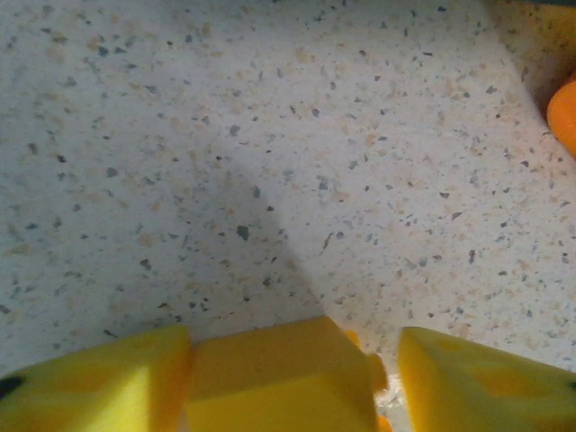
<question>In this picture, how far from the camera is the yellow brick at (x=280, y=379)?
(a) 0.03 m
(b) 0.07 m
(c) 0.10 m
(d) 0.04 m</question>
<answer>(b)</answer>
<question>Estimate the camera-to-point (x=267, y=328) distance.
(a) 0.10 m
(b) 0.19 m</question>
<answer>(a)</answer>
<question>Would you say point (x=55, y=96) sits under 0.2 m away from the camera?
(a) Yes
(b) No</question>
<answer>(a)</answer>
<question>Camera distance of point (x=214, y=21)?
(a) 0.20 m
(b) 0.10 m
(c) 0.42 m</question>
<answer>(b)</answer>
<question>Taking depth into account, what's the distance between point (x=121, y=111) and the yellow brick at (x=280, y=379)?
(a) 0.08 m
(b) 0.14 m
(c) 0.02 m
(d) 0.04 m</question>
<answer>(a)</answer>
